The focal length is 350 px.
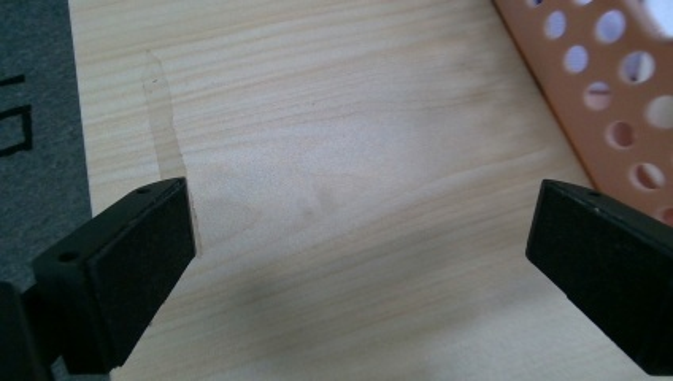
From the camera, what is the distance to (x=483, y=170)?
0.134m

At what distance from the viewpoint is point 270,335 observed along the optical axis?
11.7 cm

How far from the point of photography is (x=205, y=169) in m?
0.132

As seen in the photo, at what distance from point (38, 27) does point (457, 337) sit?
1.265m

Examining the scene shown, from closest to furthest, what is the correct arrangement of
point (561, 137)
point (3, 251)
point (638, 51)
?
point (638, 51) < point (561, 137) < point (3, 251)

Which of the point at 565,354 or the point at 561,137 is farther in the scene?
the point at 561,137

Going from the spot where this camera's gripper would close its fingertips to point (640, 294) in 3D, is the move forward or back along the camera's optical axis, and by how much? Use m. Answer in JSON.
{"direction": "back", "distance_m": 0.048}

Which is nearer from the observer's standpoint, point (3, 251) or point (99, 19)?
point (99, 19)

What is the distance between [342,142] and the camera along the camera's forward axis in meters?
0.136

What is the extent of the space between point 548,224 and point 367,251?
6.0cm

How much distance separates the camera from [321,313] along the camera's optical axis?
120 mm

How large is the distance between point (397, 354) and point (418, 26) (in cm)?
13.4

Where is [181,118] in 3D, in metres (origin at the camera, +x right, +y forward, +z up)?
(-0.062, 0.138, 0.029)

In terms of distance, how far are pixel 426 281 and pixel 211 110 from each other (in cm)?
10.6

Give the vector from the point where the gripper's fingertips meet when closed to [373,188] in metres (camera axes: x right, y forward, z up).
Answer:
(0.004, 0.020, 0.003)

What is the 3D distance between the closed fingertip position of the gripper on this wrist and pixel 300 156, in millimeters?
36

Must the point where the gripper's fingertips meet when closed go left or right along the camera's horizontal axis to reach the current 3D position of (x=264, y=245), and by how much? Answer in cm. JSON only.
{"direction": "left", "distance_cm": 3.6}

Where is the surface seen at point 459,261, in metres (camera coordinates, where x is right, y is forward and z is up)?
(0.045, 0.125, -0.026)

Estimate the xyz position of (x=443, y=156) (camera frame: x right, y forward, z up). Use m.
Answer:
(0.042, 0.136, 0.014)

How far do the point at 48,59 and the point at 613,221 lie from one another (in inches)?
47.68

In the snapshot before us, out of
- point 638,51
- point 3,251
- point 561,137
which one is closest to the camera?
point 638,51

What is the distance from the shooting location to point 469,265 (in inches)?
4.91

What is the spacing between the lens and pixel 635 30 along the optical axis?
97 mm

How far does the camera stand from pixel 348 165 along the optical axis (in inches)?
5.27

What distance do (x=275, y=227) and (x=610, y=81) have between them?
12.2cm

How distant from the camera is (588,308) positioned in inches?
2.94

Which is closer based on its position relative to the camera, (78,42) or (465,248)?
(465,248)
